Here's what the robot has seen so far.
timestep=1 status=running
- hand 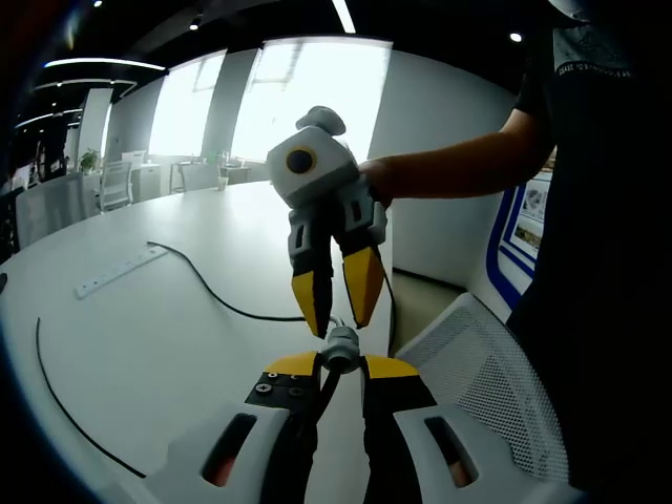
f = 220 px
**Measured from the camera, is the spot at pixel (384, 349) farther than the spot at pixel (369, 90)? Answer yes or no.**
No.

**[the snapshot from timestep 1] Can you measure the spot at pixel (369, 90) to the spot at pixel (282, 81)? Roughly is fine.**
Approx. 1.2 metres.

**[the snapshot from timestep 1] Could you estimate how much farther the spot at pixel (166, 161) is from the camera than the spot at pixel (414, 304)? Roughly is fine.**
Approx. 0.8 metres.

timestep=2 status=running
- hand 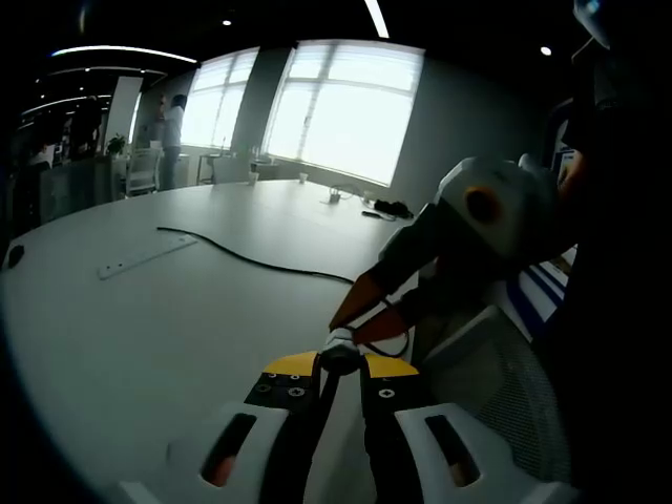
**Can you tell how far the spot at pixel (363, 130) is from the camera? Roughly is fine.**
Approx. 2.2 metres.

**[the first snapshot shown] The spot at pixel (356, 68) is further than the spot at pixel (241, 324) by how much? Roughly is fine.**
Approx. 1.5 metres.

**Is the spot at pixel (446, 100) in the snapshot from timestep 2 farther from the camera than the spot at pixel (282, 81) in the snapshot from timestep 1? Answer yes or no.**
No.

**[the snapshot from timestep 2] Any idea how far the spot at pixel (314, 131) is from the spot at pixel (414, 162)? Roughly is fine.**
Approx. 1.3 metres.

